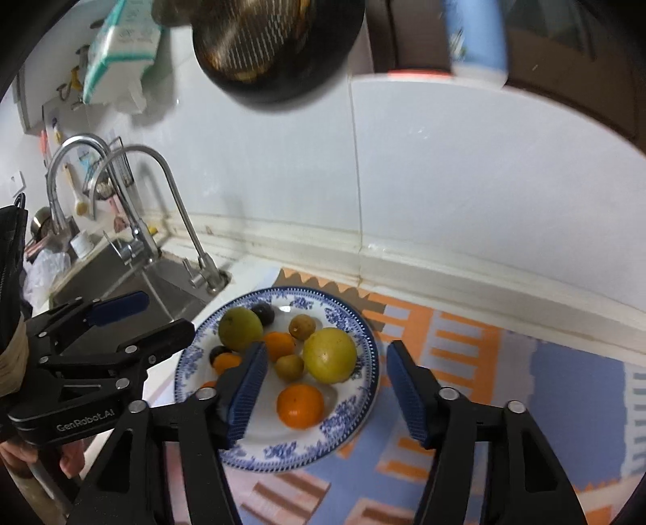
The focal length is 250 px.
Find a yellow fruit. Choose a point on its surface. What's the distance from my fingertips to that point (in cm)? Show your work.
Where the fingertips would meet: pixel (328, 346), depth ≈ 12.9 cm
Yellow fruit: pixel (330, 354), depth ≈ 19.9 cm
Forward = object depth - fingertip depth = 19.9 - 12.9 = 7.0 cm
Right of the fingertips ≈ 0.2 cm
Down from the fingertips ≈ 2.7 cm
Total distance = sqrt(forward^2 + right^2 + down^2) = sqrt(7.0^2 + 0.2^2 + 2.7^2) = 7.5 cm
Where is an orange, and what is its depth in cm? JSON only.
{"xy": [300, 405], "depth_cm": 17.5}
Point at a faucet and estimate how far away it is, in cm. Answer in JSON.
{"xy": [189, 229], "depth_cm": 31.2}
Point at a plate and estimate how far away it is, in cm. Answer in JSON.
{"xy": [343, 416], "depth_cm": 18.6}
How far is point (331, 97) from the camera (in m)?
0.204
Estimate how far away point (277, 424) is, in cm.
19.0
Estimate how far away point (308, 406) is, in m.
0.175
